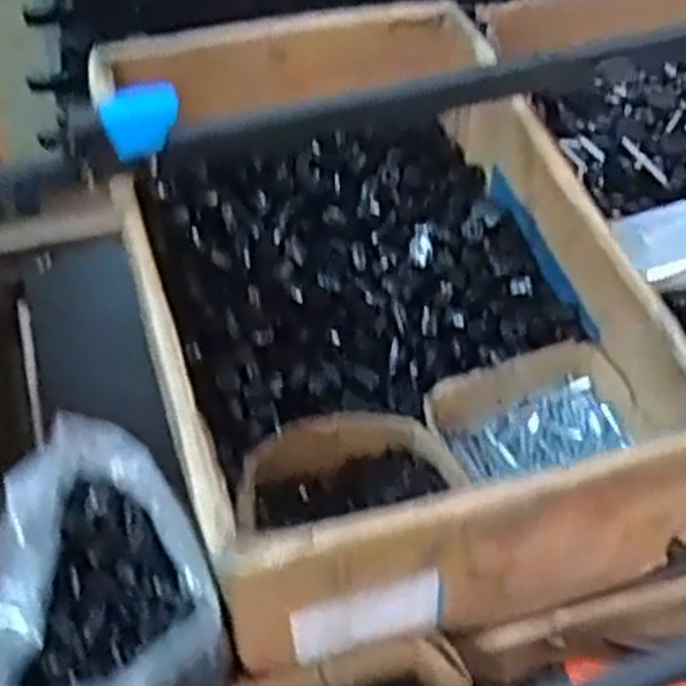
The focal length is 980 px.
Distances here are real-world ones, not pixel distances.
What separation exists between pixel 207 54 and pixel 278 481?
41.9 cm

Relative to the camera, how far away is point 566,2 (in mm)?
996

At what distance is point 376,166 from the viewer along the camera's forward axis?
0.985 metres

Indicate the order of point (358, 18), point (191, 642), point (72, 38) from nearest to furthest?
point (191, 642) < point (358, 18) < point (72, 38)

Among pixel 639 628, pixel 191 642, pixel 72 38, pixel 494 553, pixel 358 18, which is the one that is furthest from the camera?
pixel 72 38

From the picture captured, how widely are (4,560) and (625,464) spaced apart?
0.382 metres

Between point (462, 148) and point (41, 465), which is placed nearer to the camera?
point (41, 465)

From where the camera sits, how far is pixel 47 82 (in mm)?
1864

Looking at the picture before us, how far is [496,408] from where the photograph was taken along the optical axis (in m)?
0.789

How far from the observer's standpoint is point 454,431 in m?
0.764

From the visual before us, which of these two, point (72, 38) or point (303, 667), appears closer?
point (303, 667)

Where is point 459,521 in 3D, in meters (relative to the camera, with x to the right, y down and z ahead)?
(0.069, 0.106, 0.575)

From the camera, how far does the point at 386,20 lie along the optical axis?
36.53 inches

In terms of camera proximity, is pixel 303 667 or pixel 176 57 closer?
pixel 303 667

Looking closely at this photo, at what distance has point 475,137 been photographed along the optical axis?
93.8 cm

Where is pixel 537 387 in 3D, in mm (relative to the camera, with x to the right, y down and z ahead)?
(156, 36, 780)

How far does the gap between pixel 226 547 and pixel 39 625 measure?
0.384ft

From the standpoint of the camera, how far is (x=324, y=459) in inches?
29.50

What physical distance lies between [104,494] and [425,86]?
1.261 ft

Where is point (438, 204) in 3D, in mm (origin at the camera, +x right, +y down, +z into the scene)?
(88, -128, 909)

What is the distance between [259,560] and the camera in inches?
21.83

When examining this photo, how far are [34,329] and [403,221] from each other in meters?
0.380

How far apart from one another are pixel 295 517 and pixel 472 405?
0.166 meters
